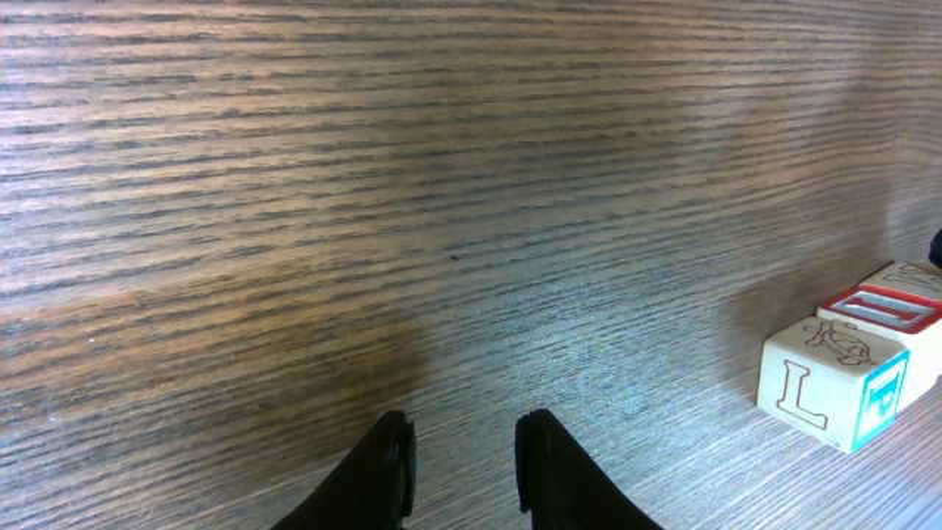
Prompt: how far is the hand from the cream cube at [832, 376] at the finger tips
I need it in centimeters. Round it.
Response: 13 centimeters

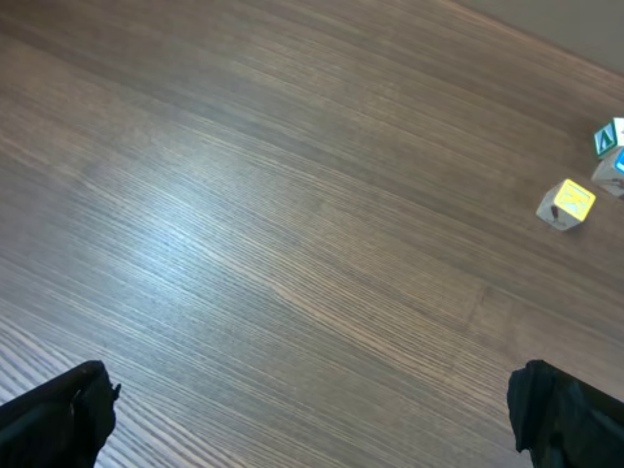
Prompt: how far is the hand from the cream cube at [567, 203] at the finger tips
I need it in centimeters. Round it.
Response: 36 centimeters

